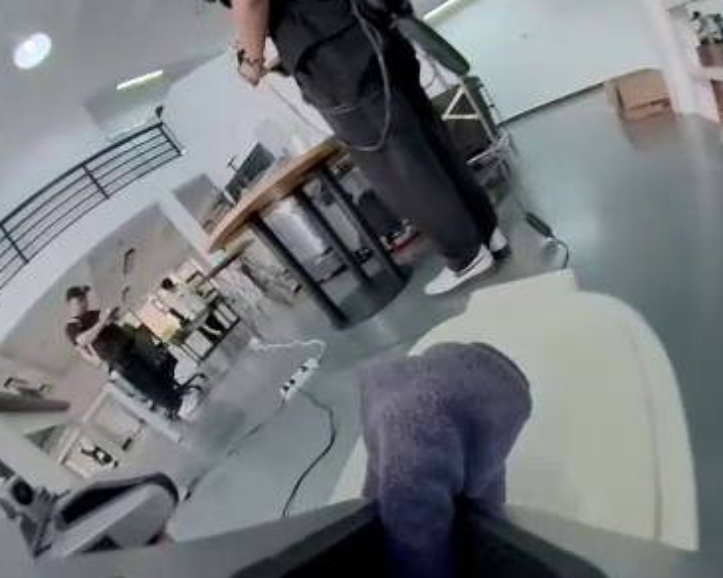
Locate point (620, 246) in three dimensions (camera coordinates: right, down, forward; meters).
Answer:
(0.789, -0.172, 0.733)

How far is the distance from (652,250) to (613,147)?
1.237 metres

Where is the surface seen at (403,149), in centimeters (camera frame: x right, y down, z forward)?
(11.6, -43.3, 90.9)

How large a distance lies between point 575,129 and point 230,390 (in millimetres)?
3535

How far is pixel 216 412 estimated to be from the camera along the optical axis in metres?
1.989

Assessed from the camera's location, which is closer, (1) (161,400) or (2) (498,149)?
(2) (498,149)

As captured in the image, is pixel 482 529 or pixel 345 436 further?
pixel 345 436

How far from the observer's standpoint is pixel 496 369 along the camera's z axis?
0.298ft

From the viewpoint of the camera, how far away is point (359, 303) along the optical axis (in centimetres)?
172.8

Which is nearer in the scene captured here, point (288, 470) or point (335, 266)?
point (288, 470)

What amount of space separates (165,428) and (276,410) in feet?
5.783

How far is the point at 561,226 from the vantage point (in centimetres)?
104.4

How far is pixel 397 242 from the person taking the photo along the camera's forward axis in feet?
7.035

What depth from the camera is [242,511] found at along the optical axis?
0.881 meters

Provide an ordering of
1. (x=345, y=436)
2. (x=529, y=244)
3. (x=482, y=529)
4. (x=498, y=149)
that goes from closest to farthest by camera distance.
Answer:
(x=482, y=529), (x=345, y=436), (x=529, y=244), (x=498, y=149)

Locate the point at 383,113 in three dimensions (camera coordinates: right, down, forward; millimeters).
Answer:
(49, -517, 853)

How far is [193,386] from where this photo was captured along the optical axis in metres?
3.094

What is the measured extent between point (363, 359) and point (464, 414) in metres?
1.136

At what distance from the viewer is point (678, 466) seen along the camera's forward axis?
6.9cm

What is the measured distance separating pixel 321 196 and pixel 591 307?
2.159 m

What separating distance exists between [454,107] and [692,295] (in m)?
2.144

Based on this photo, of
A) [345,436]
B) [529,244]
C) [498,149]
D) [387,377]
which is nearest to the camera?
[387,377]

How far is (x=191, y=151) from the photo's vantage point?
4760mm
